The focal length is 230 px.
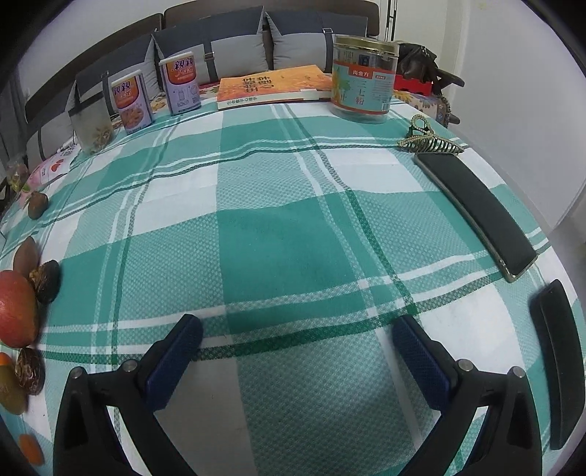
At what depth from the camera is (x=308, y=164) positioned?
0.625 ft

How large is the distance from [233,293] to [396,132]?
280 mm

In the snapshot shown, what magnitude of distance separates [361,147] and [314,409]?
231mm

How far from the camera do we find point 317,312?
4.44 inches

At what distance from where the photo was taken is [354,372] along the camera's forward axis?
94 mm

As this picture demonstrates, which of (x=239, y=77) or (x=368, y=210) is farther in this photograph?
(x=239, y=77)

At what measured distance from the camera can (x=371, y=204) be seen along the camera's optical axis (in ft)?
0.523

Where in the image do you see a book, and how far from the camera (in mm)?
(275, 86), 307 mm

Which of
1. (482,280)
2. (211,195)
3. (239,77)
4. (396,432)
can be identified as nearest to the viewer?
(396,432)

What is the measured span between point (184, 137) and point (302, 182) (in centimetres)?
19.6

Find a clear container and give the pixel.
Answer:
(92,125)

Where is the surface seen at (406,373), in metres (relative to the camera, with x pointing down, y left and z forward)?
(0.061, -0.055, 0.091)

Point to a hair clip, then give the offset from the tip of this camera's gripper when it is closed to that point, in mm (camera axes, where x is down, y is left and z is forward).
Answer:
[429, 141], offset (-166, -154, 79)

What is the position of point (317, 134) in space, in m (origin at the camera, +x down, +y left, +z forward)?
(-0.132, -0.024, 0.230)

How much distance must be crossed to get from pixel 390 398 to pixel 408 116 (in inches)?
15.20

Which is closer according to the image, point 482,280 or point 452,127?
point 482,280

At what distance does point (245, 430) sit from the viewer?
7.8cm

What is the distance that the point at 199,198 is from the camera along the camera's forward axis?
16.7cm

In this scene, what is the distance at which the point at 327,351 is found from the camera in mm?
101

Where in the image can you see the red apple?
(15, 315)

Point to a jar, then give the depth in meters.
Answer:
(363,93), 0.232 meters

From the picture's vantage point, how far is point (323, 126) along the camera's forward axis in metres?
0.245
